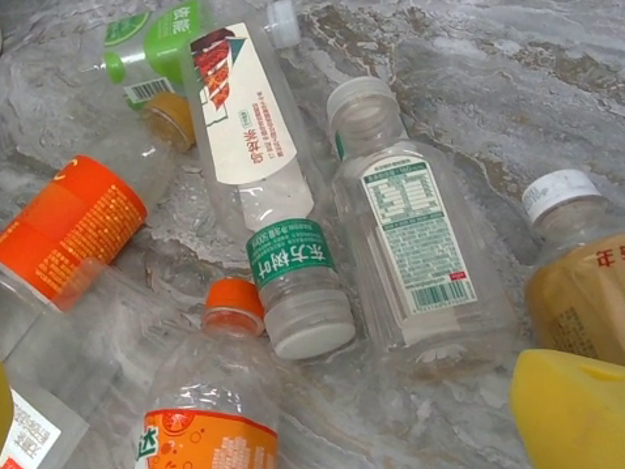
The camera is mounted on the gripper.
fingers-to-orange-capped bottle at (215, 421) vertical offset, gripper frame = down 100 millimeters
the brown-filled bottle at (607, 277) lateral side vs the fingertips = right
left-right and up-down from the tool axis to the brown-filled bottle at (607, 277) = right 127 millimeters, then down 36 millimeters
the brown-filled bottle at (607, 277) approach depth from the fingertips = 82 millimeters
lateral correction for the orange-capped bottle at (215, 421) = left
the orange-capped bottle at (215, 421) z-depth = 203 millimeters
